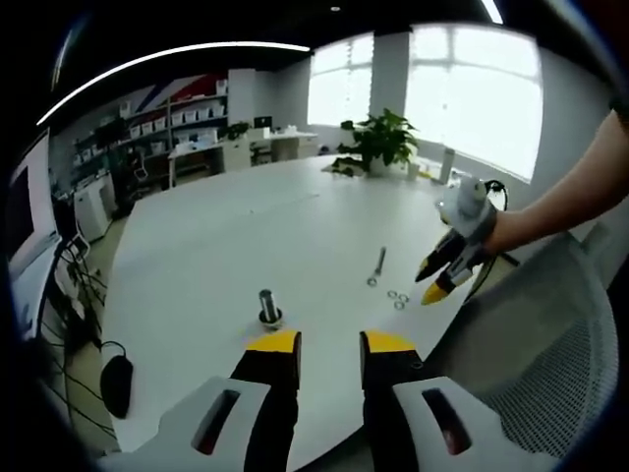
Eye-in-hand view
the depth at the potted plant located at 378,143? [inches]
I'd say 34.5 inches.
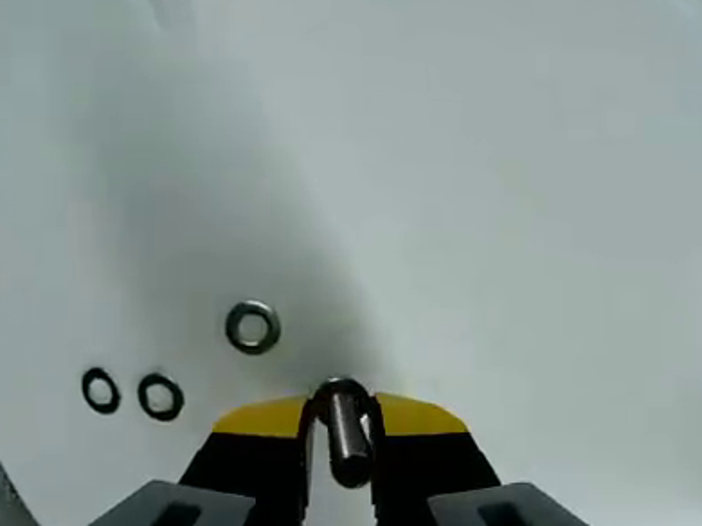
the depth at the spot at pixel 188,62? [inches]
I'd say 5.5 inches.
